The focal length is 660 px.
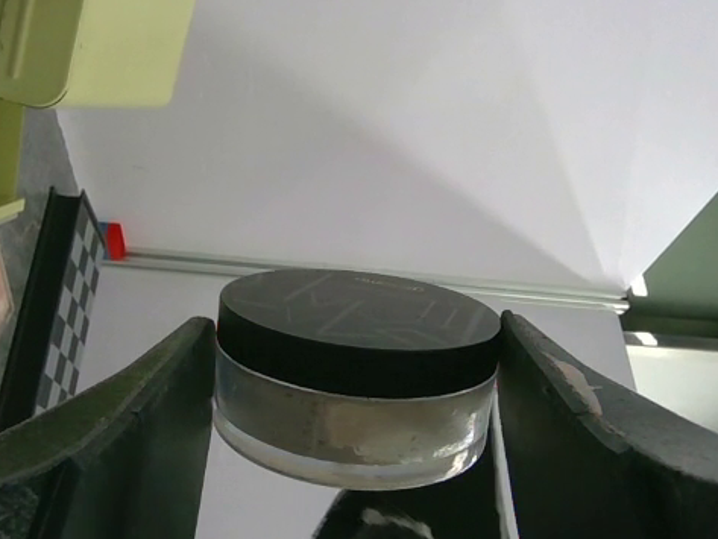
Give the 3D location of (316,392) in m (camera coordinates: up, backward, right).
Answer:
(-0.022, -0.118, -0.008)

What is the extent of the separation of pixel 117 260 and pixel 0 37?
839mm

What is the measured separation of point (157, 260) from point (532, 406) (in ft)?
3.425

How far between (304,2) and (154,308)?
0.564m

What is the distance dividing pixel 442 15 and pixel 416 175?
264mm

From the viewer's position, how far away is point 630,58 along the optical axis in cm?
77.0

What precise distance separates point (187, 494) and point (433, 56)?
0.726 meters

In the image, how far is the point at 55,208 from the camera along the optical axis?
0.800 metres

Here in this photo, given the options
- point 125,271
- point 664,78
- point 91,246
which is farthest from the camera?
point 125,271

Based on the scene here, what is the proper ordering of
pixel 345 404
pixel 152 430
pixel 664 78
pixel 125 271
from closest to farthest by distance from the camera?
pixel 152 430, pixel 345 404, pixel 664 78, pixel 125 271

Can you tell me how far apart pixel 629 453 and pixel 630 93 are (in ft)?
2.747

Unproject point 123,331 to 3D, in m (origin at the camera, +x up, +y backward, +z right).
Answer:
(-0.096, -1.022, -0.365)

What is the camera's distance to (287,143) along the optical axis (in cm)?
88.9

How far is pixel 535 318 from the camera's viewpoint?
1161 millimetres

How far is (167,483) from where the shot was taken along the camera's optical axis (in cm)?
10.5

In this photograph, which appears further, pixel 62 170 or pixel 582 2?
pixel 62 170

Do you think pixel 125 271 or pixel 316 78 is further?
pixel 125 271

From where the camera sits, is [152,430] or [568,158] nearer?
[152,430]

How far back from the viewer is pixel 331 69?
0.784 metres

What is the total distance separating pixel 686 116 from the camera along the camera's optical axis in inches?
33.32

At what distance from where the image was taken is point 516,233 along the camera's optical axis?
1.052 m

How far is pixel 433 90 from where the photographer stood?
81.2cm

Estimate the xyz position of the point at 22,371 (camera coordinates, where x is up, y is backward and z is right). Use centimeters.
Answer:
(-11.1, -72.0, -36.9)
